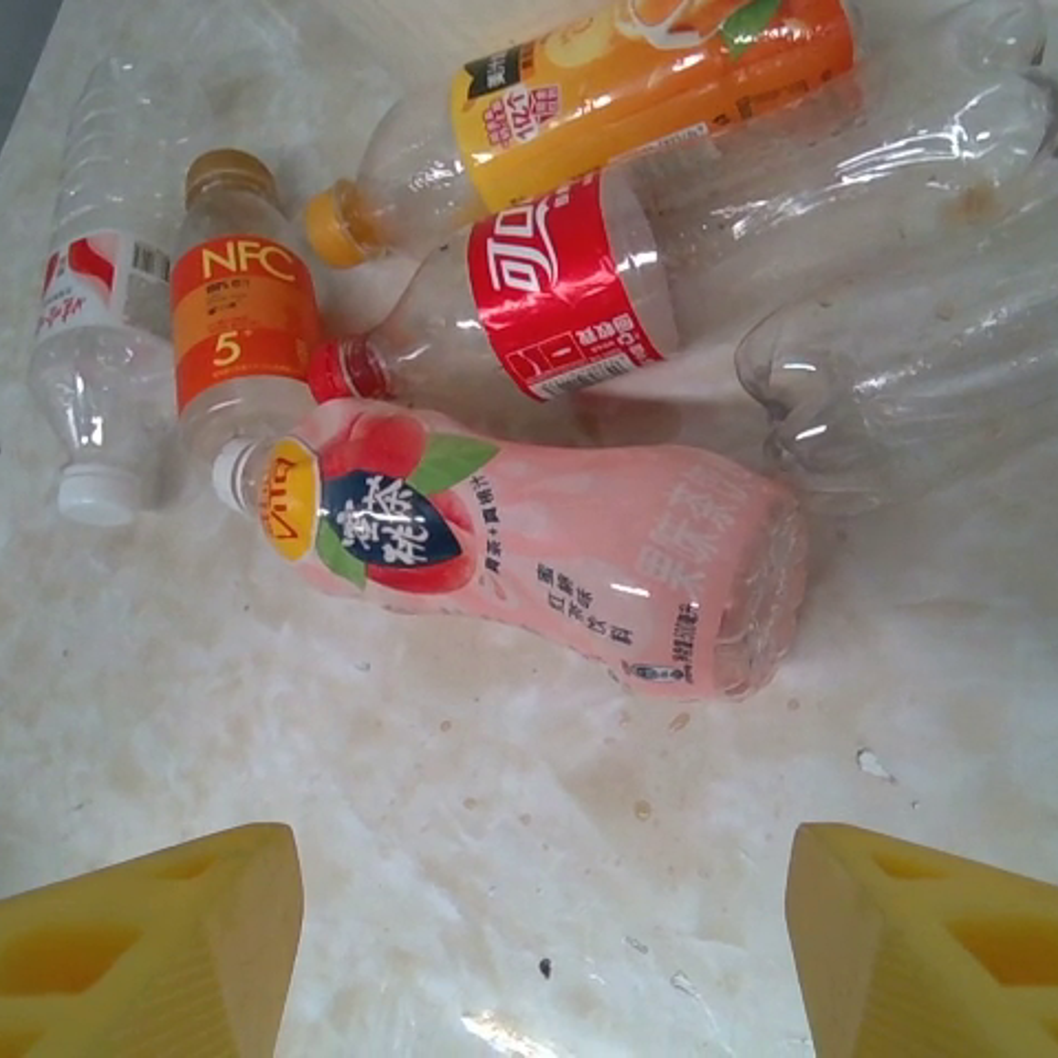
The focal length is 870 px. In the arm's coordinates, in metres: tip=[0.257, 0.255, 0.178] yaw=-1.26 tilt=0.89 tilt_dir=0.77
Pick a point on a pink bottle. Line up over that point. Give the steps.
Pink bottle: at (541, 565)
Where the gripper would land: (842, 840)
Offset right in the picture ≈ -0.057 m
Offset up in the picture ≈ 0.069 m
Picture right, in the arm's axes = (cos(yaw), sin(yaw)) = (cos(-1.26), sin(-1.26)) = (0.306, -0.952)
Picture up, in the arm's axes = (-sin(yaw), cos(yaw)) = (0.952, 0.306)
Move = offset right × picture right + offset up × picture up = -0.057 × (0.306, -0.952) + 0.069 × (0.952, 0.306) = (0.048, 0.075) m
Goal = tip + move = (0.257, 0.255) + (0.048, 0.075) = (0.305, 0.330) m
Length of the move = √(0.048² + 0.075²) = 0.089 m
Lined up to begin with (within 0.02 m)? 0.089 ≥ 0.02, so no
